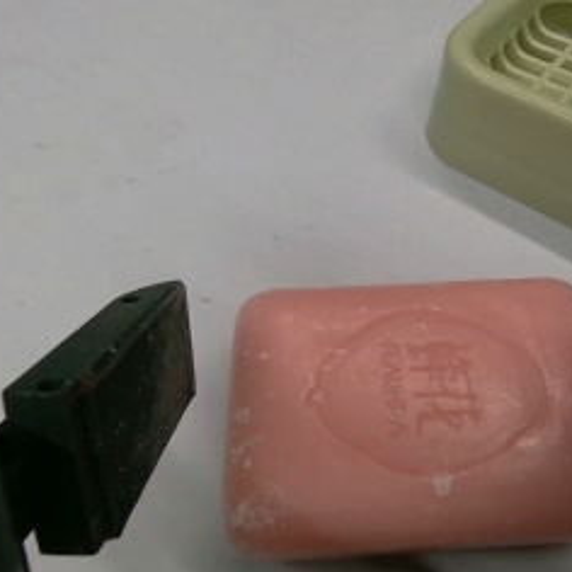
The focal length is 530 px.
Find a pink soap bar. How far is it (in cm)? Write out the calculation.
Position in the image: (427, 435)
Edges: (422, 285), (437, 549)
Size in pixels = √((437 − 422)² + (549 − 285)²) = 264 px
Real size ≈ 5.1 cm
Depth = focal length × real size / size in pixels = 530 × 5.1 / 264 = 10.2 cm
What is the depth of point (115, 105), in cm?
18.5
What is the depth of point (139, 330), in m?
0.078
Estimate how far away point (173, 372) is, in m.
0.089
